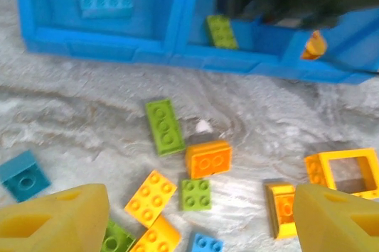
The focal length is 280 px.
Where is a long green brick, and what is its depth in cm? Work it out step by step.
Location: (164, 126)
Edge pixels: (157, 100), (172, 152)
Apparent size = √((172 - 157)² + (152 - 100)²) = 54 px
Physical size ≈ 6.4 cm
Depth = focal length × physical size / apparent size = 280 × 6.4 / 54 = 33.2 cm
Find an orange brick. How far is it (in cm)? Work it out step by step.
Location: (207, 160)
Edge pixels: (185, 163), (231, 154)
Apparent size = √((231 - 185)² + (163 - 154)²) = 47 px
Physical size ≈ 5.3 cm
Depth = focal length × physical size / apparent size = 280 × 5.3 / 47 = 31.6 cm
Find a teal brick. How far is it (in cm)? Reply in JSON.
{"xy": [106, 0], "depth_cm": 35.1}
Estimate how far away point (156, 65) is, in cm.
36.5
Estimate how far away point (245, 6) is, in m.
0.255
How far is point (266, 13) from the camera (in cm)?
24.7
